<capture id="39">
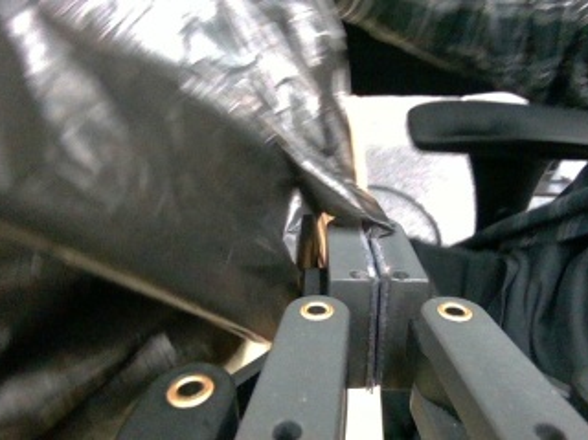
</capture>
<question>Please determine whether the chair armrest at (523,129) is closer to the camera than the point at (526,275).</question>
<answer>No.</answer>
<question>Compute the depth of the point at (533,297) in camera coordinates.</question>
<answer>Roughly 33.6 centimetres.</answer>
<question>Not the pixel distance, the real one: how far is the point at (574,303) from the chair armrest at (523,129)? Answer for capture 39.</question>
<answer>Roughly 21.0 centimetres.</answer>
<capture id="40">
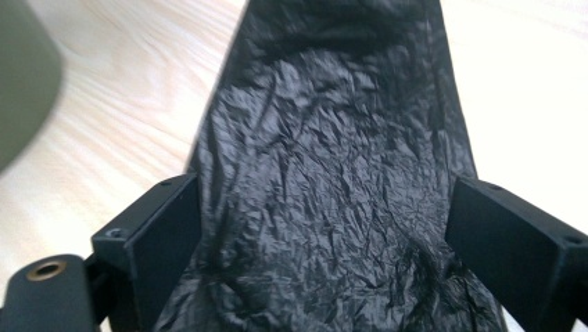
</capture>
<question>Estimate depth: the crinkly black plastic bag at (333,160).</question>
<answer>Roughly 13.0 centimetres.</answer>
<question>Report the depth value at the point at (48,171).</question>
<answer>Roughly 12.7 centimetres.</answer>
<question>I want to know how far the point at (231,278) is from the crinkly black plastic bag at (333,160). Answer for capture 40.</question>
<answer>Roughly 6.2 centimetres.</answer>
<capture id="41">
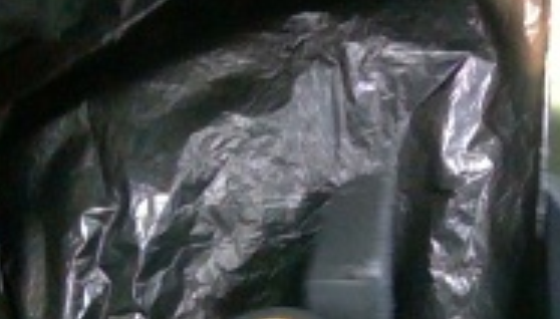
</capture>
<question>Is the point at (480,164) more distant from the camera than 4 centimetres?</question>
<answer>Yes.</answer>
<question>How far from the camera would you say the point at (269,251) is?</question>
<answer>Roughly 10.0 centimetres.</answer>
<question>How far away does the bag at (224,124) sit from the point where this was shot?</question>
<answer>Roughly 10.6 centimetres.</answer>
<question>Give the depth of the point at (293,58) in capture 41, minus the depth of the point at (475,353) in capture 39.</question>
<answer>4.8 centimetres.</answer>
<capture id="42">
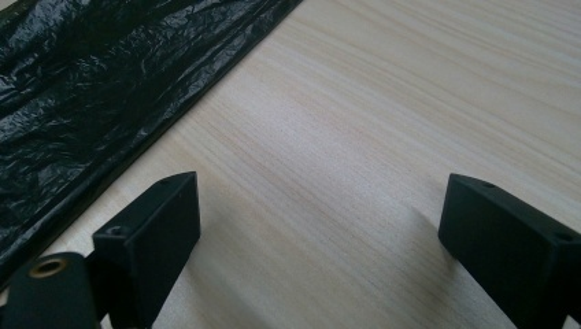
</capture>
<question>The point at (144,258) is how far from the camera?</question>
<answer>Roughly 6.1 centimetres.</answer>
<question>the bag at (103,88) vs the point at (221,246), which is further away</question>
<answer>The bag at (103,88).</answer>
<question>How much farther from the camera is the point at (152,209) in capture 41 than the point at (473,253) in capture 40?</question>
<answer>2.7 centimetres.</answer>
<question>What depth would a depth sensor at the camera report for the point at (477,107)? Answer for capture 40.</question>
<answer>Roughly 14.5 centimetres.</answer>
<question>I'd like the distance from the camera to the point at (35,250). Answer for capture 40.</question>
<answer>Roughly 11.0 centimetres.</answer>
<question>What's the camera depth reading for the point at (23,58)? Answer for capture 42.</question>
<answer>Roughly 14.0 centimetres.</answer>
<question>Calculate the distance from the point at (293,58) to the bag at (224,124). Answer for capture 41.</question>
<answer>Roughly 1.5 centimetres.</answer>
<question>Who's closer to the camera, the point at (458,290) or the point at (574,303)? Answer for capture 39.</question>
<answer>The point at (574,303).</answer>
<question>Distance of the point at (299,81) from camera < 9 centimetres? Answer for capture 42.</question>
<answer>No.</answer>
